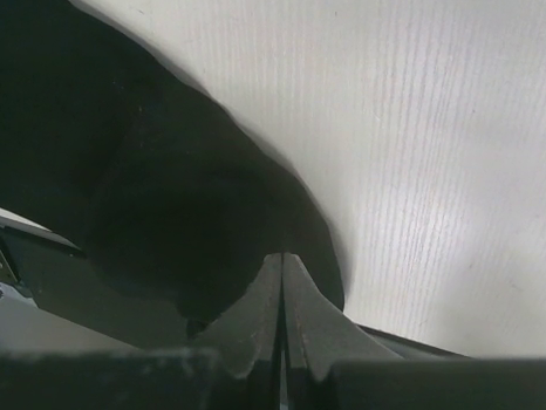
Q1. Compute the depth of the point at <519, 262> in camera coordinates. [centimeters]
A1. 26.1 centimeters.

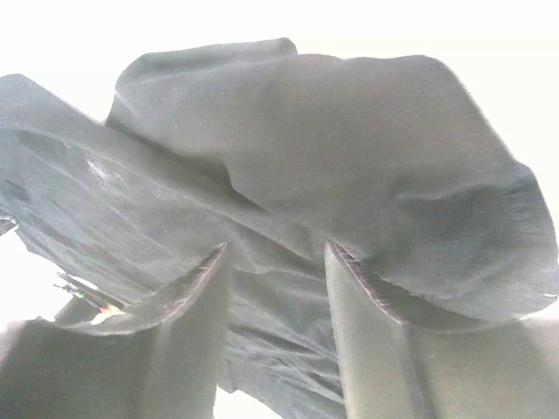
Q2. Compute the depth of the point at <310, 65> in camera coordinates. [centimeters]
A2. 13.2 centimeters.

